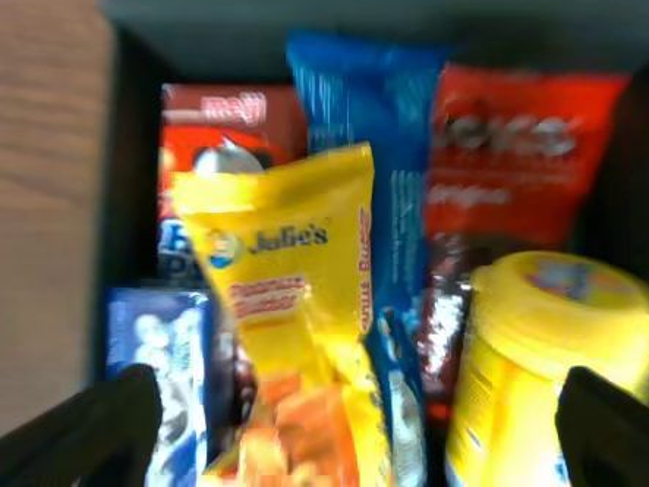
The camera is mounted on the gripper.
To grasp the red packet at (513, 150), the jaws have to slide right.
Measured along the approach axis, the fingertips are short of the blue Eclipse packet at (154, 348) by 4.8 centimeters.
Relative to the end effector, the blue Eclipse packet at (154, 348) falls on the left.
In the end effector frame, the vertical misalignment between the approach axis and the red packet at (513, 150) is 1.6 centimeters up.
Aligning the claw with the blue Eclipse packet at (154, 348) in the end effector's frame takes 6.4 centimeters left and 3.1 centimeters down.
